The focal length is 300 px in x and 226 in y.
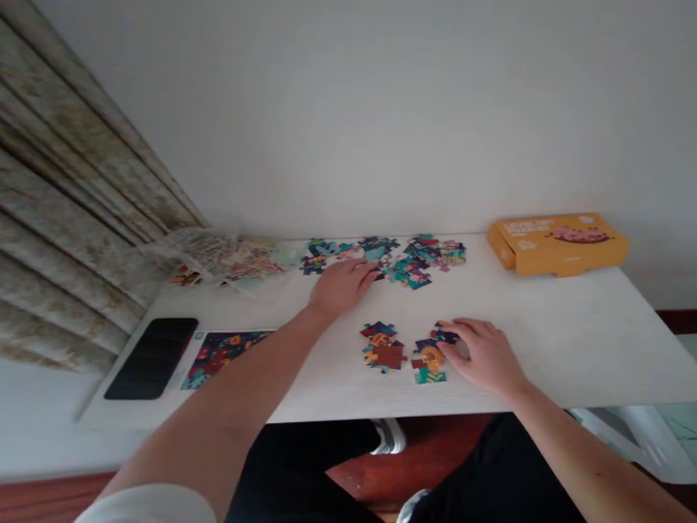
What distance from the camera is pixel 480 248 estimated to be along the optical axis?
1.999ft

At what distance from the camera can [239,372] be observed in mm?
324

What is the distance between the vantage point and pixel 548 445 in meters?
0.299

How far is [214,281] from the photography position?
57.4 cm

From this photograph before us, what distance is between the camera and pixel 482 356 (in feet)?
1.262

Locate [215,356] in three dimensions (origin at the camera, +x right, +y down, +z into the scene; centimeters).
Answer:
(-20.8, 20.4, 51.3)

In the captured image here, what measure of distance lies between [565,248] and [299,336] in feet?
1.684

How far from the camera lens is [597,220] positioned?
0.555m

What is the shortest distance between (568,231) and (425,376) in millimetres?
454

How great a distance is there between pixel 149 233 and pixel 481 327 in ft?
1.986

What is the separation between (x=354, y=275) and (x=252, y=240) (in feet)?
0.954

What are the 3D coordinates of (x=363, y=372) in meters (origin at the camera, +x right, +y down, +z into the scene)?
(0.024, 0.223, 0.446)

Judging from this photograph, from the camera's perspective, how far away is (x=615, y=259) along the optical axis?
1.691 ft

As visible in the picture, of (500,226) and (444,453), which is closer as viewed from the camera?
(500,226)

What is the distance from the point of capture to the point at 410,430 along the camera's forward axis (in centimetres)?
94.0

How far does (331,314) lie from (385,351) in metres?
0.113

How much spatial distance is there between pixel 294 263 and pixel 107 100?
15.30 inches

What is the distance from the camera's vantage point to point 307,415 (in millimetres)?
419

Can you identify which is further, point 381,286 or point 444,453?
point 444,453

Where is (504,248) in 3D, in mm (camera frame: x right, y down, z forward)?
(305, -34, 552)
